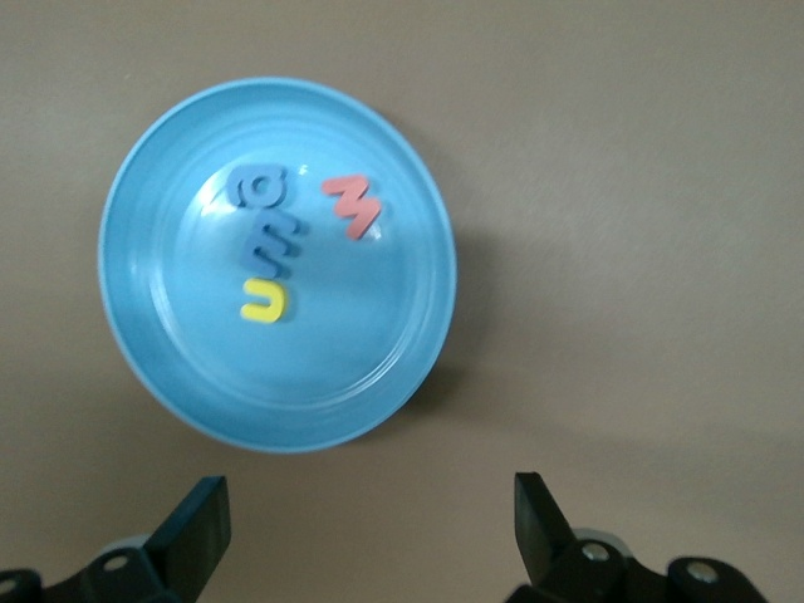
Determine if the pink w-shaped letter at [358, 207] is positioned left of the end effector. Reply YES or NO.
YES

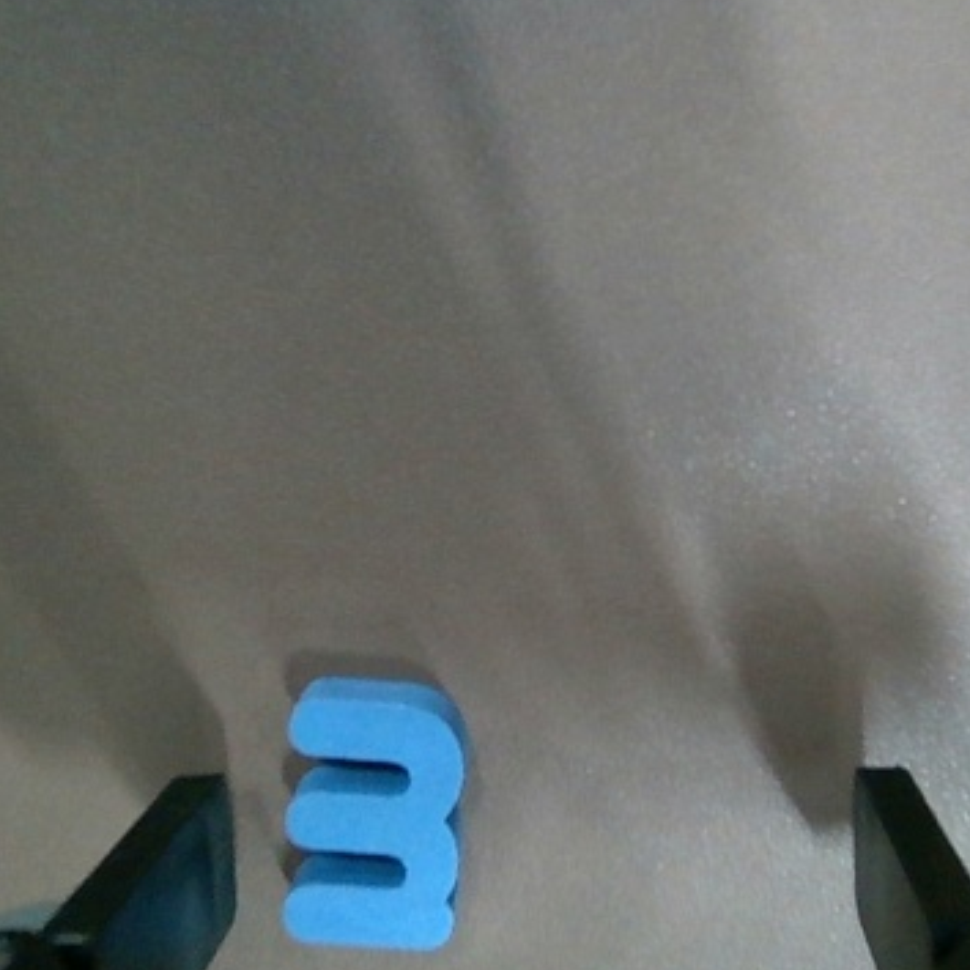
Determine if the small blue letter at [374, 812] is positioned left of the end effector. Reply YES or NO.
YES

